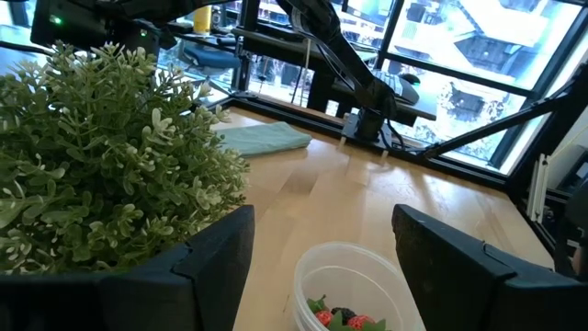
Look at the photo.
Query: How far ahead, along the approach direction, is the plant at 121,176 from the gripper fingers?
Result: roughly 6.4 centimetres
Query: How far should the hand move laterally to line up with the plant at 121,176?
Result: left 11.3 centimetres
